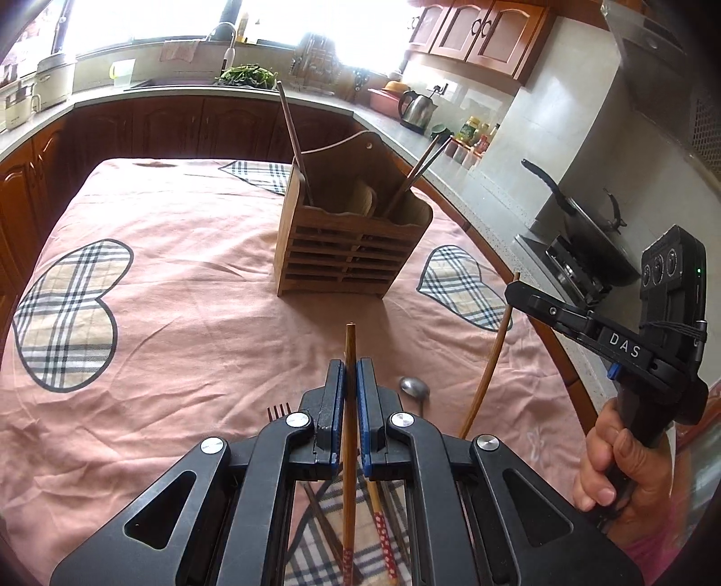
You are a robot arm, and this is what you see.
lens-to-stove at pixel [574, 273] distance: 0.554 m.
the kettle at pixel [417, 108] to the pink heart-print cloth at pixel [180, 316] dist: 1.511 m.
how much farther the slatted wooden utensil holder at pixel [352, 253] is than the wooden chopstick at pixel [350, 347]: 0.156 m.
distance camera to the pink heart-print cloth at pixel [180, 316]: 0.239 m.
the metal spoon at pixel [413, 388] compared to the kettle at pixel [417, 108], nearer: The metal spoon.
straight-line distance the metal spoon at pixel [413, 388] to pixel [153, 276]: 0.308 m.
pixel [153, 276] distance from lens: 0.254 m.
